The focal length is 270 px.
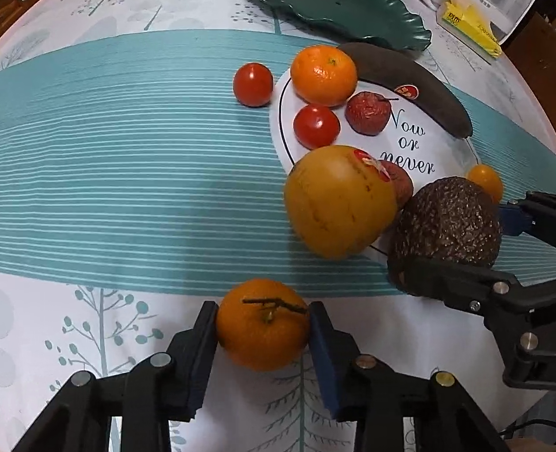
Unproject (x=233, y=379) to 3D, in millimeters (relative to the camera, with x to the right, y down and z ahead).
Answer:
(-20, 74, 115)

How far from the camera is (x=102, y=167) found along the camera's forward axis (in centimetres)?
13.8

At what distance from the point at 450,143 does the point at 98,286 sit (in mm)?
286

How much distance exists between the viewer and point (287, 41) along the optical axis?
0.208 meters

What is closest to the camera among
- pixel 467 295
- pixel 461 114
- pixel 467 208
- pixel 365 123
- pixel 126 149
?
pixel 467 295

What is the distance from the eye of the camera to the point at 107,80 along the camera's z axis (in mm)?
161

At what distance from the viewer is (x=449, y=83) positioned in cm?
24.9

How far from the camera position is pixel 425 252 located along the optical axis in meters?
0.114

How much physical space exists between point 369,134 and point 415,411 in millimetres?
167

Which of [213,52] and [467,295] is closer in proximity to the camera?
[467,295]

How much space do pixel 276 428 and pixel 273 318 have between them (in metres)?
0.067

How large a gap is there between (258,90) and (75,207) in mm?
131

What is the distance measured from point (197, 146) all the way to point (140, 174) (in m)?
0.038

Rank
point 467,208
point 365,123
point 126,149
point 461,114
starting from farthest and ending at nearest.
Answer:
point 461,114 > point 365,123 > point 126,149 > point 467,208

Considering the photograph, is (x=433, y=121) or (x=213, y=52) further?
(x=433, y=121)

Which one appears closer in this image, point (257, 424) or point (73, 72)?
point (257, 424)

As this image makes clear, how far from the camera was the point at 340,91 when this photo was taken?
6.26 inches

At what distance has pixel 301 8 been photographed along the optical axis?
191 mm

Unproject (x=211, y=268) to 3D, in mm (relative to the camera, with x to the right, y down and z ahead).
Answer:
(-33, 21, 132)

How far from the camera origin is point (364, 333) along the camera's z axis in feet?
0.442

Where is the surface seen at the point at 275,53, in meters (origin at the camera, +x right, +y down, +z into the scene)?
(0.000, -0.145, 0.197)

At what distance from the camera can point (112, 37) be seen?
181 millimetres

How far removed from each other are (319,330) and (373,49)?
215mm
